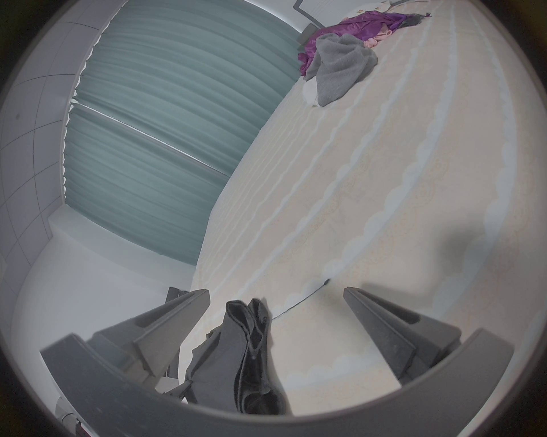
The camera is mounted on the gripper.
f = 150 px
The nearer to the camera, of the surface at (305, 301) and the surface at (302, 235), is the surface at (305, 301).
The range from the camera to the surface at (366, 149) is 5.6 in.
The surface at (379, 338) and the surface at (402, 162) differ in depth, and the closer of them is the surface at (379, 338).
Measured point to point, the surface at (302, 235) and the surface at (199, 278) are 23.7 in apart.
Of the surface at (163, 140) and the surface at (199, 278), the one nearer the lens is the surface at (199, 278).
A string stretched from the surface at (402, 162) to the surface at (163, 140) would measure 69.8 in.
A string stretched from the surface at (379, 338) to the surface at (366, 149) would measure 6.9 in.
